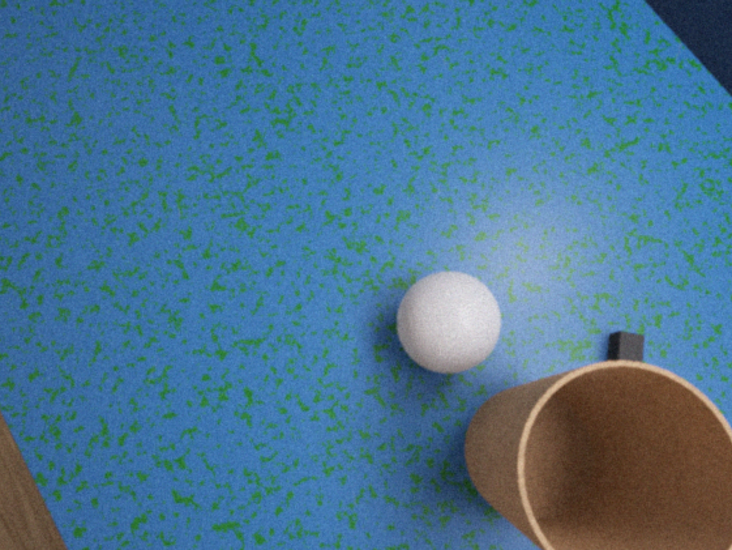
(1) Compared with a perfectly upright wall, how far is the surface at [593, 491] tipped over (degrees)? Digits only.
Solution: 4
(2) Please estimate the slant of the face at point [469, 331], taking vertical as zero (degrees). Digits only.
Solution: 67
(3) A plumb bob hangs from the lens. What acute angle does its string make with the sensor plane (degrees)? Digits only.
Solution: 74
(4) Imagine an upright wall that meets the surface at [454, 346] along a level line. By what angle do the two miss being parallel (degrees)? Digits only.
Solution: 52
